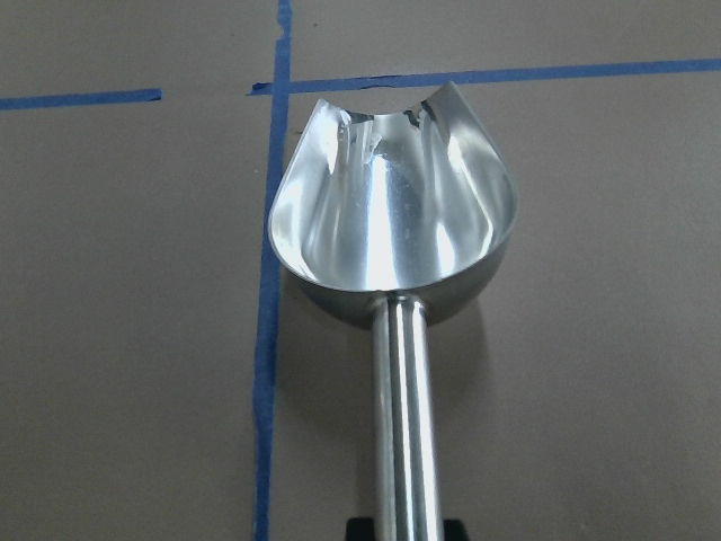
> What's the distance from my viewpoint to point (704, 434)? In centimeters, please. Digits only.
20.9
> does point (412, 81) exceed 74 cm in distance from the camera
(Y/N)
N
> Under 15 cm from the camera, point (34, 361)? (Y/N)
N
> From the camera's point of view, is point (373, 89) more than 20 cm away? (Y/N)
Y
